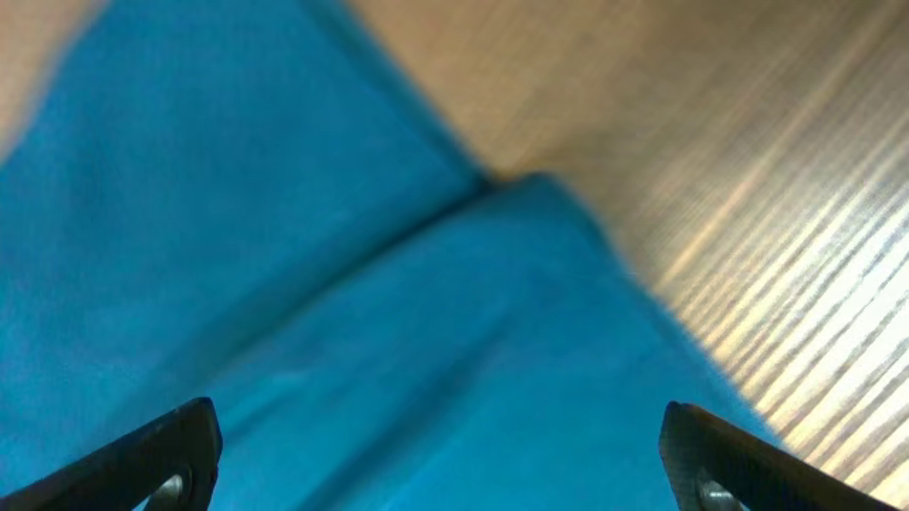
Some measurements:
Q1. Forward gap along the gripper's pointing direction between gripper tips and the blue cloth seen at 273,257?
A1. 0.123 m

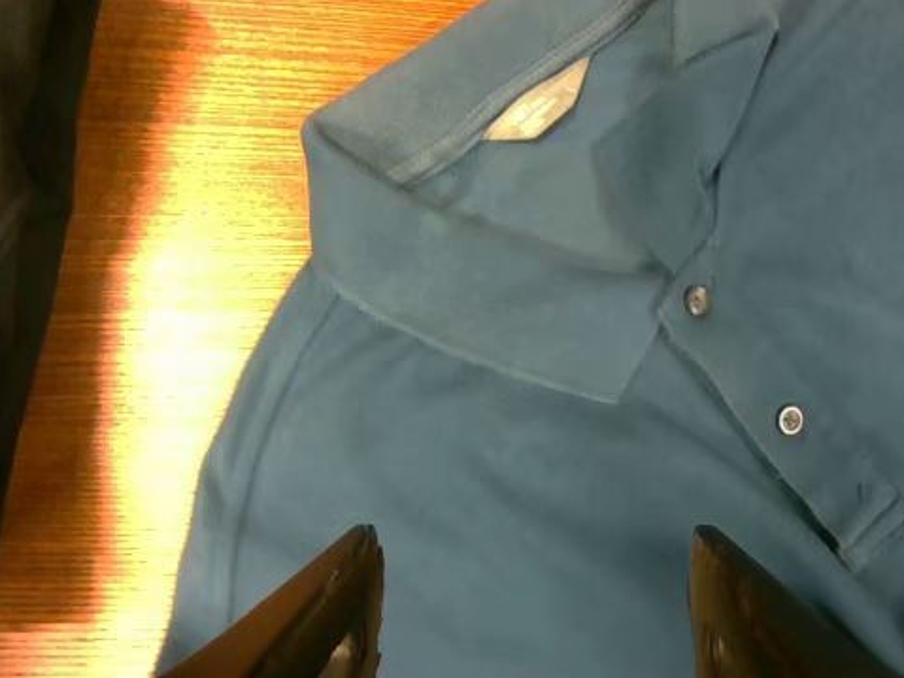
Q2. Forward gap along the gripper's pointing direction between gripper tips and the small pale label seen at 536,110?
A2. 0.178 m

